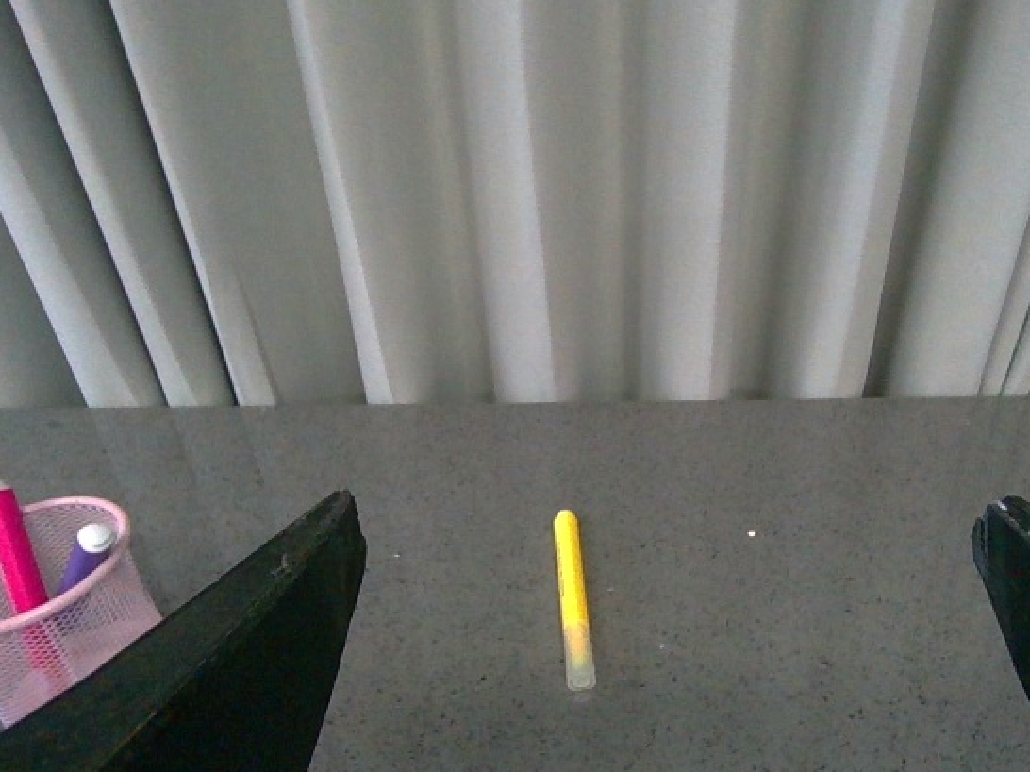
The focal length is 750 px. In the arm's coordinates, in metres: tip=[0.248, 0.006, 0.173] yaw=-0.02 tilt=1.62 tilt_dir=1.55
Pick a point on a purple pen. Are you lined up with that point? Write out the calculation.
Purple pen: at (95, 538)
Going straight down, the gripper lands: below the picture
Error right in the picture ≈ -0.252 m
Error up in the picture ≈ 0.195 m
Picture right, in the arm's axes = (cos(yaw), sin(yaw)) = (cos(-0.02), sin(-0.02)) = (1.000, -0.020)
Picture up, in the arm's axes = (-sin(yaw), cos(yaw)) = (0.020, 1.000)
Move = error right × picture right + error up × picture up = -0.252 × (1.000, -0.020) + 0.195 × (0.020, 1.000) = (-0.248, 0.200) m
New position = tip + move = (0.248, 0.006) + (-0.248, 0.200) = (0.000, 0.206) m
Length of the move = √((-0.248)² + 0.200²) = 0.319 m
Lined up (within 0.02 m)? 0.319 ≥ 0.02, so no
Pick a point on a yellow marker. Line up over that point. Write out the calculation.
Yellow marker: at (572, 599)
Going straight down, the gripper lands: below the picture
Error right in the picture ≈ -0.031 m
Error up in the picture ≈ 0.257 m
Picture right, in the arm's axes = (cos(yaw), sin(yaw)) = (cos(-0.02), sin(-0.02)) = (1.000, -0.020)
Picture up, in the arm's axes = (-sin(yaw), cos(yaw)) = (0.020, 1.000)
Move = error right × picture right + error up × picture up = -0.031 × (1.000, -0.020) + 0.257 × (0.020, 1.000) = (-0.026, 0.258) m
New position = tip + move = (0.248, 0.006) + (-0.026, 0.258) = (0.222, 0.264) m
Length of the move = √((-0.026)² + 0.258²) = 0.259 m
Lined up already (within 0.02 m)? 0.259 ≥ 0.02, so no
